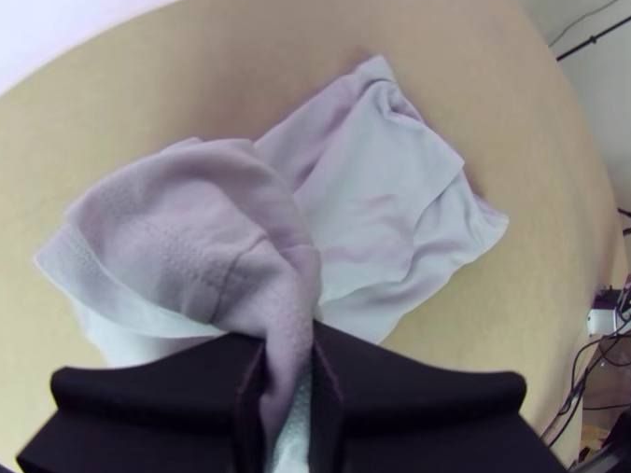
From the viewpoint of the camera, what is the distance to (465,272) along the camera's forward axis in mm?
315

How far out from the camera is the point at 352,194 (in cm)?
25.3

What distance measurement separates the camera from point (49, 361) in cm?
18.7

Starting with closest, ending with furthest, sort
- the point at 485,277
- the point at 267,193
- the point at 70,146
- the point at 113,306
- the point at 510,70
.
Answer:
the point at 113,306 < the point at 267,193 < the point at 70,146 < the point at 485,277 < the point at 510,70

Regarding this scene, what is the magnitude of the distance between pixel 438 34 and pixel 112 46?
0.388 meters

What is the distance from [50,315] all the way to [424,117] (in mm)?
405

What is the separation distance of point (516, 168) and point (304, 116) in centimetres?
29.6

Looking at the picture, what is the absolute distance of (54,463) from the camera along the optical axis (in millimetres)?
23

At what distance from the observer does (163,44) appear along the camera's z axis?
239mm

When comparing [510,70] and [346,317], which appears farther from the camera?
[510,70]

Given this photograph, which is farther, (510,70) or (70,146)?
(510,70)

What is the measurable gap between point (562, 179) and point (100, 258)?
0.581 metres

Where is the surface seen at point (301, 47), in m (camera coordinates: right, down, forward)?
(-0.010, -0.189, 0.281)

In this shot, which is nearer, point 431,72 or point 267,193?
point 267,193

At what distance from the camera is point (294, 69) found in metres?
0.276

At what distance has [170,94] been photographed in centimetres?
23.9

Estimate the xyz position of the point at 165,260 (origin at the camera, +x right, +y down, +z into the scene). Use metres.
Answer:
(-0.048, 0.008, 0.095)

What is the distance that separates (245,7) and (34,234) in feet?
0.975

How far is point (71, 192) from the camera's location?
8.15 inches

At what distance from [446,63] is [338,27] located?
14.7 cm

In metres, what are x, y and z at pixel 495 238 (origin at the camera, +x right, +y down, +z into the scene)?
(0.181, 0.001, 0.288)

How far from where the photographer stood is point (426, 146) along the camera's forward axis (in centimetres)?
27.2

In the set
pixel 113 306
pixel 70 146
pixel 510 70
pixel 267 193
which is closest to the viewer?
pixel 113 306
